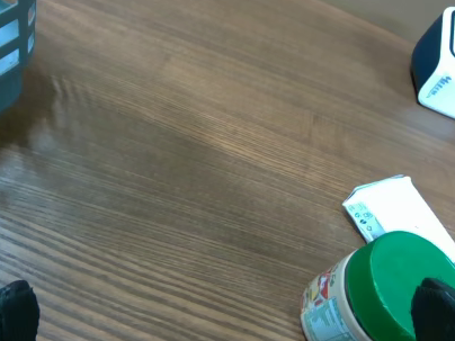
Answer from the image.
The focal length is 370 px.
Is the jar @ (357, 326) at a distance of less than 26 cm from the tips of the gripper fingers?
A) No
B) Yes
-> B
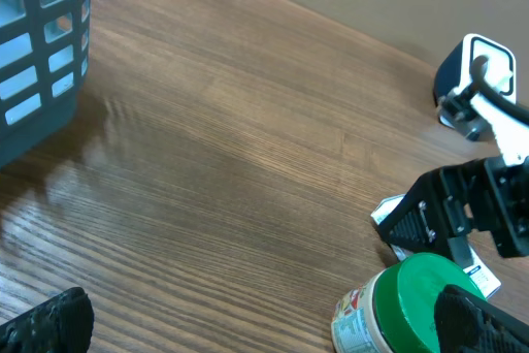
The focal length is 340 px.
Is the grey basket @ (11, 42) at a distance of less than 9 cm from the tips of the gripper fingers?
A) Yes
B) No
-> B
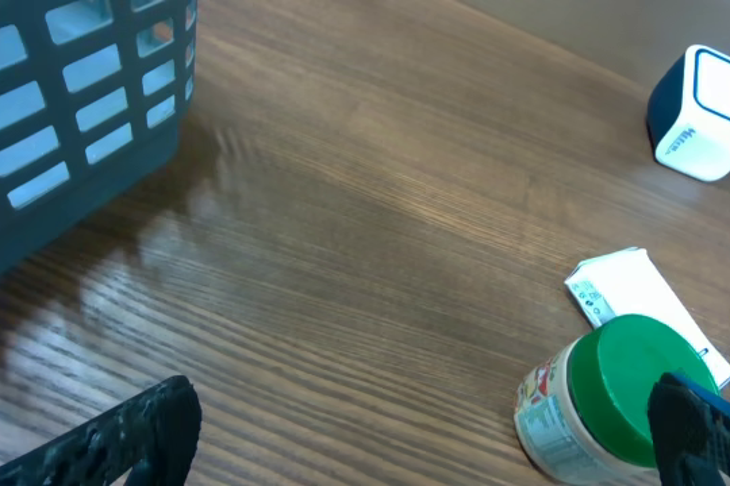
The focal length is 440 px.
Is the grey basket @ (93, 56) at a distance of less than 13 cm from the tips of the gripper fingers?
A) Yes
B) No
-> B
